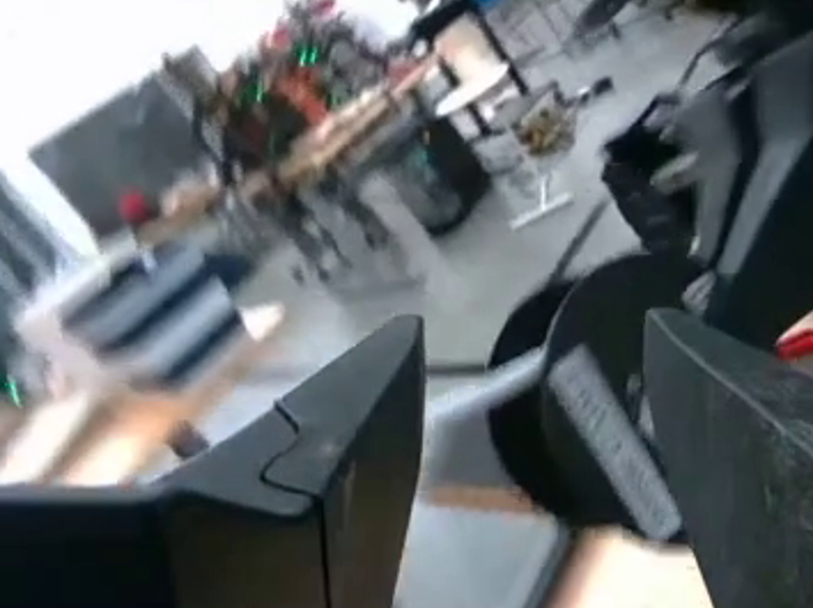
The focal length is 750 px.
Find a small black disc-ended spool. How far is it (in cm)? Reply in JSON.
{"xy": [600, 448], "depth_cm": 15.7}
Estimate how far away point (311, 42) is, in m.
4.949
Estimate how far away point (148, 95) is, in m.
5.014
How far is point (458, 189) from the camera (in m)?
4.576
